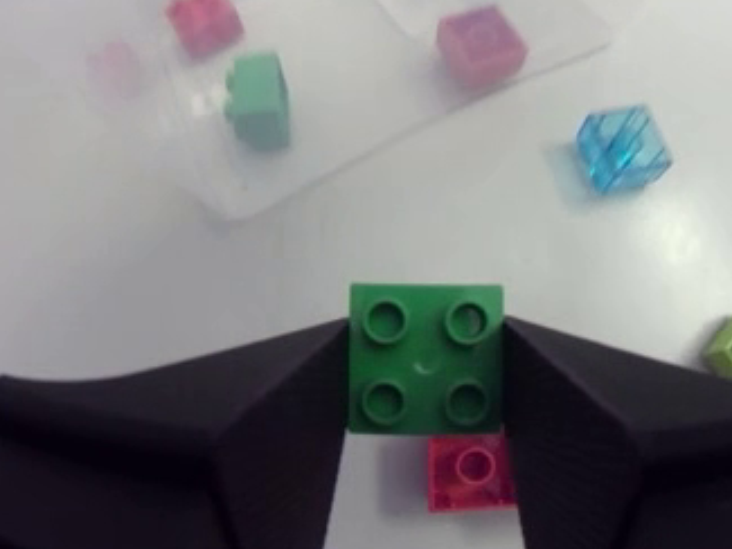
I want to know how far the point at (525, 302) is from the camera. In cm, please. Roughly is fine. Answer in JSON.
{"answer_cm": 20}
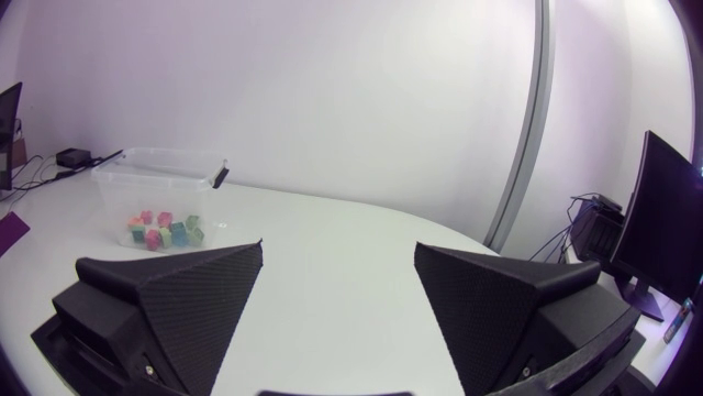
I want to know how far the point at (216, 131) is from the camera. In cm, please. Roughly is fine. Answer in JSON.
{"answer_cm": 75}
